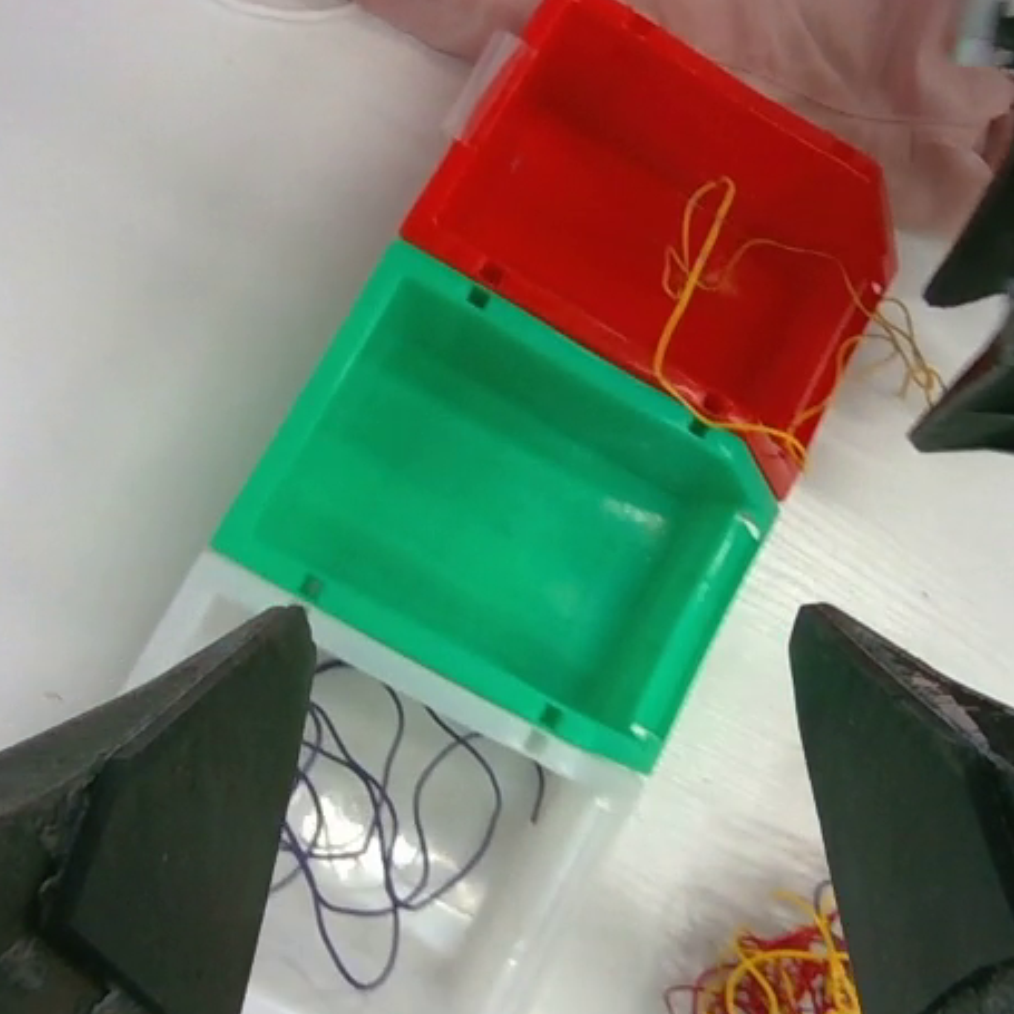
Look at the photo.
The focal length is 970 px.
### is the red bin at pixel (x=613, y=121) left or right of the pink cloth at pixel (x=832, y=27) in this picture?
left

### From the camera's view, compared with the pink cloth at pixel (x=832, y=27), is the green tray at pixel (x=495, y=507) right or left?
left

### To be placed on the pink cloth at pixel (x=832, y=27), does the green tray at pixel (x=495, y=507) have to go down or up in the frame?
up

### Is the green tray at pixel (x=495, y=507) narrow enough for a 2 inches grip? Return a boolean.
False

